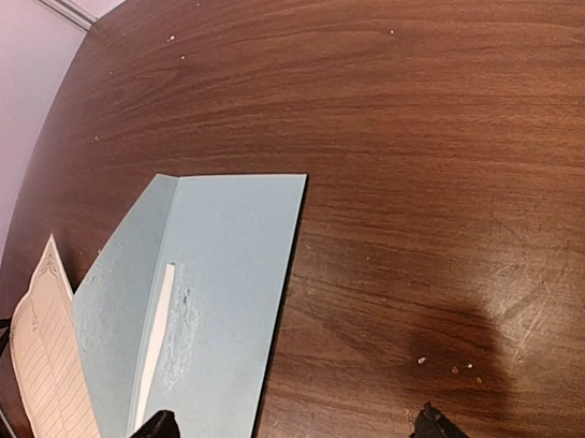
**Which way must the camera pan, right or left, for the light blue-teal paper envelope to arrive at the middle of the frame?**
Left.

**Camera's-eye view: which sideways move, left or right, would carry the gripper clear of the light blue-teal paper envelope?**
Right.

